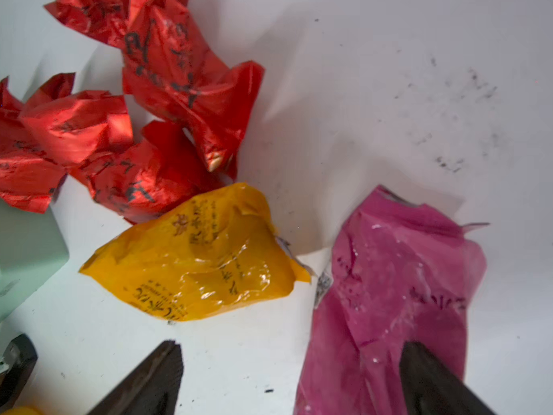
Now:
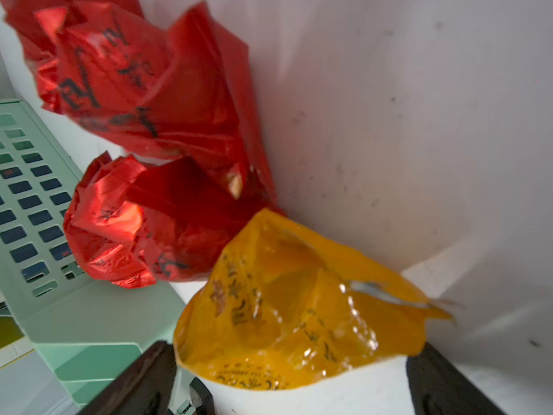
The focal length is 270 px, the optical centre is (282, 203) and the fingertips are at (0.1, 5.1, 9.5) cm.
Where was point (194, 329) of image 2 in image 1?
[148, 241]
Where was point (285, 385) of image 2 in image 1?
[181, 316]
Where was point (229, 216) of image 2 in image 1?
[199, 179]
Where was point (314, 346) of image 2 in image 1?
[223, 283]
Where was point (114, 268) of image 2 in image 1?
[13, 178]
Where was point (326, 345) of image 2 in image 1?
[234, 282]
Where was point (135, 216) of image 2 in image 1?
[92, 142]
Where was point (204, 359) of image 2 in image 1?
[145, 265]
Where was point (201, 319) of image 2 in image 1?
[157, 235]
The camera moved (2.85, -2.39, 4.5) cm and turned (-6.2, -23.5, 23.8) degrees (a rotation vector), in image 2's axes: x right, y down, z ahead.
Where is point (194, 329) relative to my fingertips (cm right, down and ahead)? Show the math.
Match in image 1: (148, 241)
Lens distortion: small
Corrected for the turn = (148, 241) rotated by (6.2, 23.5, -23.8) degrees = (284, 234)
Disparity in y = 234 − 329 = -95 px
Pixels from centre = 234 − 203 = 31 px
Depth = (focal length × move down − pixels from centre × move ahead) ÷ disparity = (270 × (-2.39) − 31 × 4.5) ÷ (-95) = (-645.3 − 139.5) ÷ (-95) = -784.8 ÷ (-95) = 8.3 cm
Right of the camera ≈ -2.7 cm
Down from the camera ≈ 3.6 cm
Offset = (right, down, depth) − fingertips = (-2.7, 3.6, 8.3) − (0.1, 5.1, 9.5) = (-2.8, -1.5, -1.2) cm
Between the fingers? no
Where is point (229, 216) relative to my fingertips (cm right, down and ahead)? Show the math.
Match in image 1: (199, 179)
Lens distortion: small
Corrected for the turn = (199, 179) rotated by (6.2, 23.5, -23.8) degrees = (301, 163)
Disparity in x = 301 − 229 = 72 px
Pixels from centre = 301 − 282 = 19 px
Depth = (focal length × move right − pixels from centre × move ahead) ÷ disparity = (270 × 2.85 − 19 × 4.5) ÷ 72 = (769.5 − 85.5) ÷ 72 = 684 ÷ 72 = 9.5 cm
Right of the camera = (x − centre x) × depth ÷ focal length = (229 − 282) × 9.5 ÷ 270 = -1.9 cm
Down from the camera = (y − centre y) × depth ÷ focal length = (216 − 203) × 9.5 ÷ 270 = 0.5 cm
Offset = (right, down, depth) − fingertips = (-1.9, 0.5, 9.5) − (0.1, 5.1, 9.5) = (-2.0, -4.6, 0.0) cm
Between the fingers? no
